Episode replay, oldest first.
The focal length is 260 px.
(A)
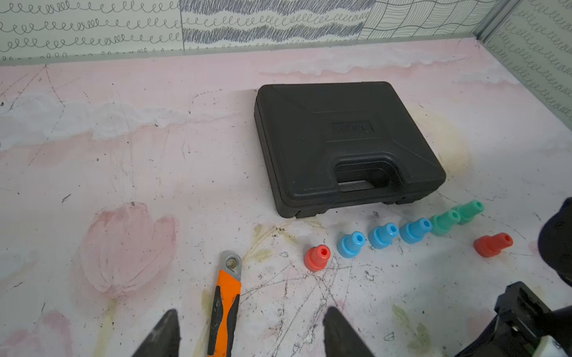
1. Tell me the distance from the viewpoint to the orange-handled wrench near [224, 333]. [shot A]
Roughly 27cm from the viewpoint.
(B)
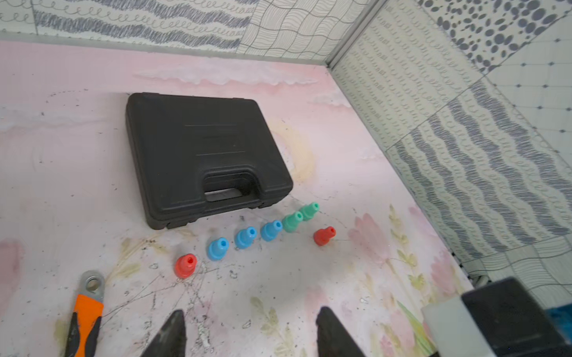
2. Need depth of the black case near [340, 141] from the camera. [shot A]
The camera is 37cm from the black case near [340, 141].
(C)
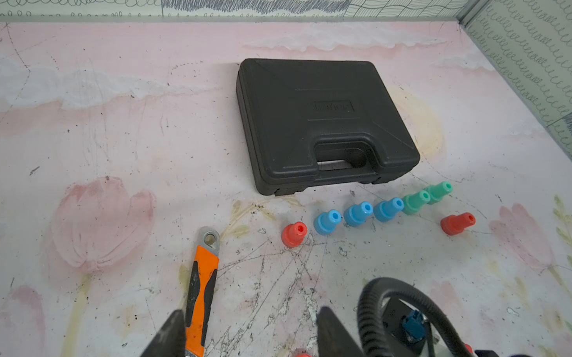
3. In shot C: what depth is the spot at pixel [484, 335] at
It's roughly 38cm from the lens.
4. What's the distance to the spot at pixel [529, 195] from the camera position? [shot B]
I'd say 67cm.
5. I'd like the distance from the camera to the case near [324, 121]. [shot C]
Roughly 36cm from the viewpoint.
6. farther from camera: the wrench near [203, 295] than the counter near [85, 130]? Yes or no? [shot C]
no
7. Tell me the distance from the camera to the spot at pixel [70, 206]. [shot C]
Estimated at 28cm.
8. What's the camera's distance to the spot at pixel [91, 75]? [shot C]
35cm, roughly.
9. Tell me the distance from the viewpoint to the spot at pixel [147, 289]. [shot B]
Maybe 31cm.
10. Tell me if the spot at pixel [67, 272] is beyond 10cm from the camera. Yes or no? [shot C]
yes
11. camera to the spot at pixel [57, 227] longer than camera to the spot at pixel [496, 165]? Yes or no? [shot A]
no
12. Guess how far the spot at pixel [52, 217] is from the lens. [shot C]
It's roughly 27cm from the lens.
